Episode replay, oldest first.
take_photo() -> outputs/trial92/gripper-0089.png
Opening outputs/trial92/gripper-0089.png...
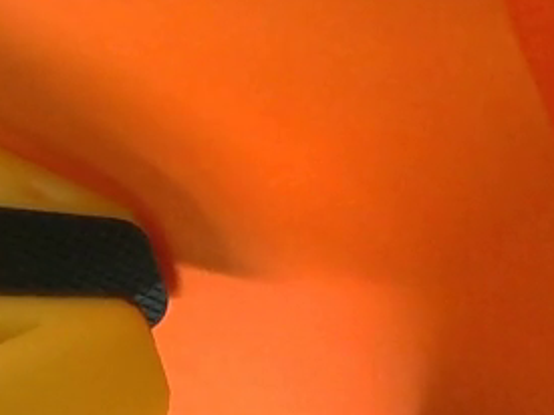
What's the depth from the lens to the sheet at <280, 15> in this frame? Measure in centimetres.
7.8

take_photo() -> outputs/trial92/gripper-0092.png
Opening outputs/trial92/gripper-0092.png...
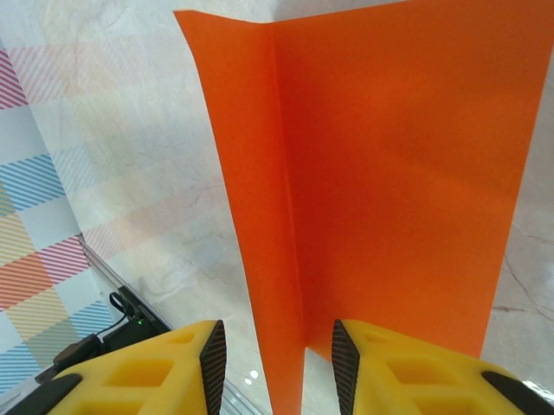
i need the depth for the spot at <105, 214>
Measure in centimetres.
46.2

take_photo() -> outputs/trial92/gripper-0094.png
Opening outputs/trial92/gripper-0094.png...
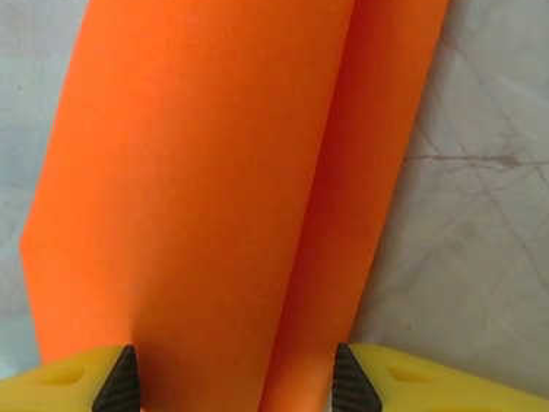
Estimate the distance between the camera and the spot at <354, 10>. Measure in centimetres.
7.4

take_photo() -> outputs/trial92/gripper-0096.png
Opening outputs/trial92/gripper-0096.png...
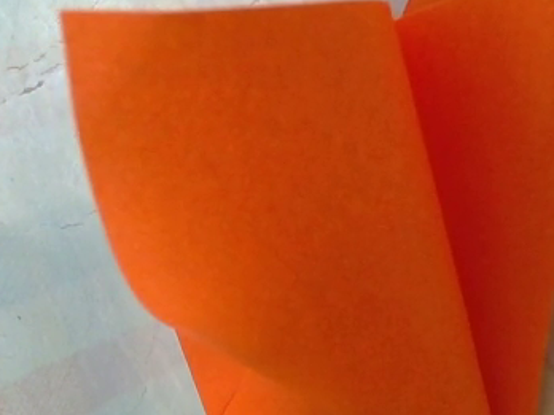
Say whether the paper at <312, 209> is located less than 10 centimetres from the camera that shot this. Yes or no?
Yes.

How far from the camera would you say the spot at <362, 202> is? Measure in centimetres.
6.7

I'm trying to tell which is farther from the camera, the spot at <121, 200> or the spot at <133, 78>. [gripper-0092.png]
spot at <121, 200>

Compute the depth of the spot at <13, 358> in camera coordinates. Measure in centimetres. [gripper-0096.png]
17.5

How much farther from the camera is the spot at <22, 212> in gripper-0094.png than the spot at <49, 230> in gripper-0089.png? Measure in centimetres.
8.5

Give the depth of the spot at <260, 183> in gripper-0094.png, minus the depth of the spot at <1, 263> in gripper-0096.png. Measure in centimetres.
-8.3

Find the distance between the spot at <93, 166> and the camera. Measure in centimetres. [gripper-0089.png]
10.7

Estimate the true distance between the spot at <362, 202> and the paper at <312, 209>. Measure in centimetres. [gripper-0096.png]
0.6

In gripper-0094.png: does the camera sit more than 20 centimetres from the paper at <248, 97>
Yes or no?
No.

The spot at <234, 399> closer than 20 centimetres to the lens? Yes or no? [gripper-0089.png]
Yes.

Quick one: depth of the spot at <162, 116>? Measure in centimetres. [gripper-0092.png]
24.0

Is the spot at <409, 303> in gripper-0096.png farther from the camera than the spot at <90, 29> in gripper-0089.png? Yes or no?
No.

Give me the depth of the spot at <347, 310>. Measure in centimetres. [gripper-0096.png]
7.2

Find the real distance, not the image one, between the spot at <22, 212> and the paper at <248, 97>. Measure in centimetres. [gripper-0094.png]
14.0

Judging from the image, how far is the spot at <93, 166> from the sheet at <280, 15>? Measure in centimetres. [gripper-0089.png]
3.9

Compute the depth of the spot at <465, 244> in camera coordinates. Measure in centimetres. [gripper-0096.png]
6.7

